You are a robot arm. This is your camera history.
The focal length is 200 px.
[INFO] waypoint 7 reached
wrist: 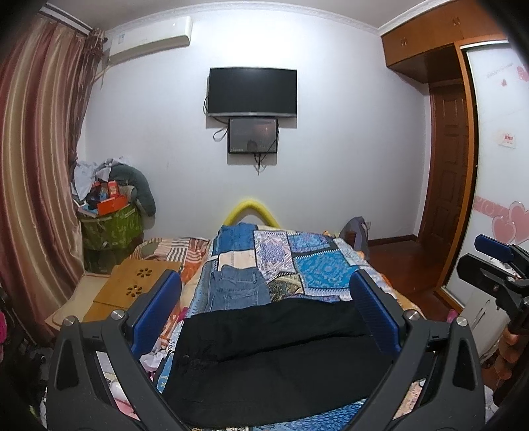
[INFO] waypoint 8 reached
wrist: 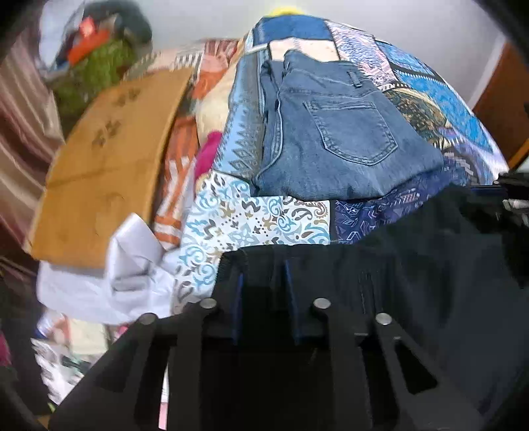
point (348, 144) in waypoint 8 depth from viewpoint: 23 cm
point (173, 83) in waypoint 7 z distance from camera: 134 cm
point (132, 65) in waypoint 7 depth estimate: 120 cm
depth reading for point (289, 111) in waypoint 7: 149 cm
